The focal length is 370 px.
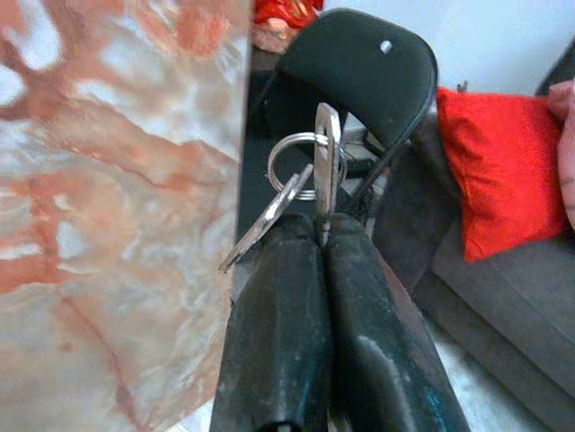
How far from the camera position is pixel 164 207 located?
1.031 ft

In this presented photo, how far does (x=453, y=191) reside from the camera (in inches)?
29.80

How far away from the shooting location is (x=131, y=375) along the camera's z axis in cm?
41.9

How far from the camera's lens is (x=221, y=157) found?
327mm

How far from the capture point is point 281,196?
8.8 cm

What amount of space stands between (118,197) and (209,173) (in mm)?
82

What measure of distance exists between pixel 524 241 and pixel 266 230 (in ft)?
2.53

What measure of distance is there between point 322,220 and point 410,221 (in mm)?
860

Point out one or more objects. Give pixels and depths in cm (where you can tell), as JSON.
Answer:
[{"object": "steel split ring", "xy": [310, 171]}, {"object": "red cushion", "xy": [490, 154], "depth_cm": 69.6}]

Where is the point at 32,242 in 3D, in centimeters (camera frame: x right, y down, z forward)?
(-18.0, 2.2, 25.3)

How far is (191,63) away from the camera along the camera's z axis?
26.0cm

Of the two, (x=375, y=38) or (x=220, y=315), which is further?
(x=375, y=38)

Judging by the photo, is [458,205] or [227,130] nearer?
[227,130]

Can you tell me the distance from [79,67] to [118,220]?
0.12 metres

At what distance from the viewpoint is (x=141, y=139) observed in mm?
266

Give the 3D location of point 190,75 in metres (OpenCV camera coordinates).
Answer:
(-0.071, -0.100, 0.264)

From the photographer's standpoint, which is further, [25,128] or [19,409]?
[19,409]

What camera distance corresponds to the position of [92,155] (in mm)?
247
